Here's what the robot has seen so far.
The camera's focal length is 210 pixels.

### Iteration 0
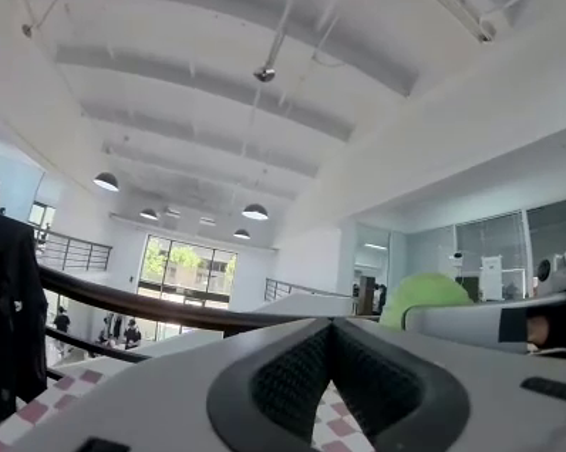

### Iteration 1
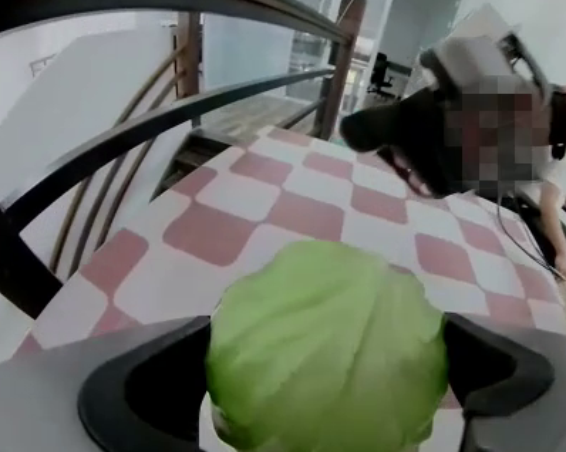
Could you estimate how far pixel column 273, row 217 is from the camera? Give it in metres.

About 0.24 m.

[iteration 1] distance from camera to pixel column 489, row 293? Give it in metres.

About 0.18 m.

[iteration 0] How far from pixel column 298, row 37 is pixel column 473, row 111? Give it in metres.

About 2.01 m.

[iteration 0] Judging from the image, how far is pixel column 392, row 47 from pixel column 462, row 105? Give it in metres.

About 1.14 m.

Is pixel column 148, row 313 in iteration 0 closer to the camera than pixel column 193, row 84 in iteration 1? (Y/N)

Y.

